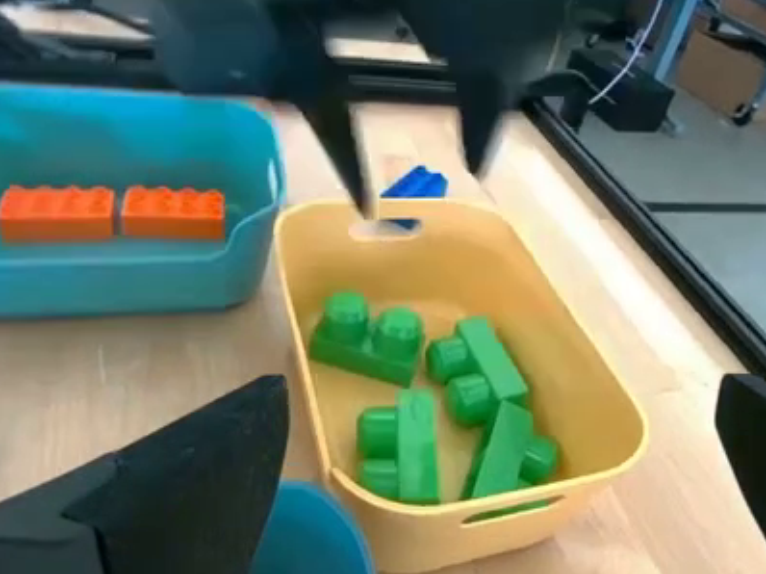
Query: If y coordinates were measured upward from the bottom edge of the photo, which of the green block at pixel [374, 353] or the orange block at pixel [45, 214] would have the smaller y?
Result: The green block.
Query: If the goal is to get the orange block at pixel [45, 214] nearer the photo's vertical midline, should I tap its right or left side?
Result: Left.
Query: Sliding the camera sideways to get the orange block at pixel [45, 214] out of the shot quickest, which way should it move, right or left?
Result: Right.
